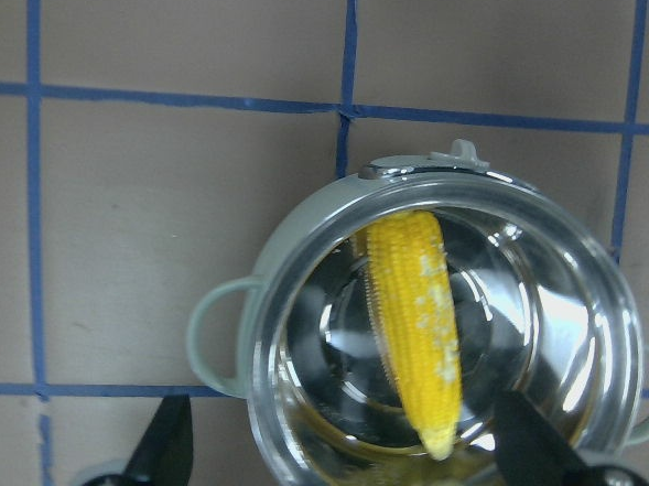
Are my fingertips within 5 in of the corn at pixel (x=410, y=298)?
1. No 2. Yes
1
